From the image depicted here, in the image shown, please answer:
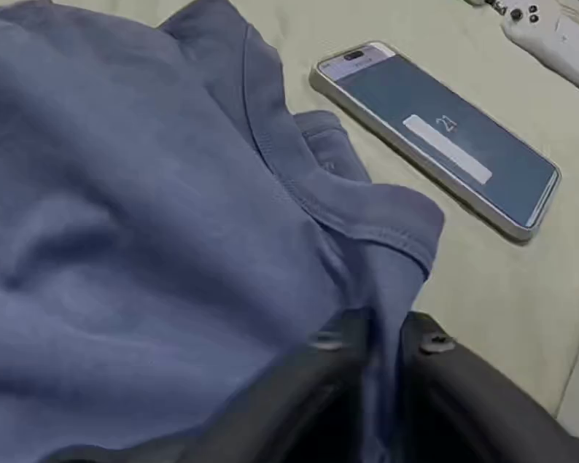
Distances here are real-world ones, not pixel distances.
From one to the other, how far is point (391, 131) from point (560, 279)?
0.113 meters

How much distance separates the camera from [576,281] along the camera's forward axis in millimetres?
171

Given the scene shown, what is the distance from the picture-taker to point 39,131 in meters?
0.106

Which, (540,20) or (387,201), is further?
(540,20)

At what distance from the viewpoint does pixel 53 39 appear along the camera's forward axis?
0.126 meters

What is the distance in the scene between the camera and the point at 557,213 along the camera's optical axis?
198 millimetres

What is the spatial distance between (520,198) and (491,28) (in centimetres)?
26.7

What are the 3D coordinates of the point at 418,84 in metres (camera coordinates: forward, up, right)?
(0.230, 0.089, 0.077)

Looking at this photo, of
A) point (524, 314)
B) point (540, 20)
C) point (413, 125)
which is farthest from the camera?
point (540, 20)

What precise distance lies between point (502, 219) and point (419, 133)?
0.062m

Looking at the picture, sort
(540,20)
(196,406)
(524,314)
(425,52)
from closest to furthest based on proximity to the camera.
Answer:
(196,406) → (524,314) → (425,52) → (540,20)

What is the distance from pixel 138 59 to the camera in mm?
126

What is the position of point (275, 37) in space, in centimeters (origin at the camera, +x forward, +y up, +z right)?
(23.9, 11.9, -1.3)

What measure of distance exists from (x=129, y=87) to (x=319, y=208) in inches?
2.76

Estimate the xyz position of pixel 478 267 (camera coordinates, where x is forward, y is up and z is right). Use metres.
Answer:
(0.167, -0.018, 0.080)

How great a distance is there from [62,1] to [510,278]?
0.301 meters

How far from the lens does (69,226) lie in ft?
0.329

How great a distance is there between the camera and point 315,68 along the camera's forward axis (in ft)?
0.703

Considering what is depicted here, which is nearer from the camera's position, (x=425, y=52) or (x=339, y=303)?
(x=339, y=303)

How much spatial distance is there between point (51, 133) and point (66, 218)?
0.084 feet

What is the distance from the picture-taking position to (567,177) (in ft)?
0.724

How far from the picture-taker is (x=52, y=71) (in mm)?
114

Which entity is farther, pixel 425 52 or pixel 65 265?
pixel 425 52
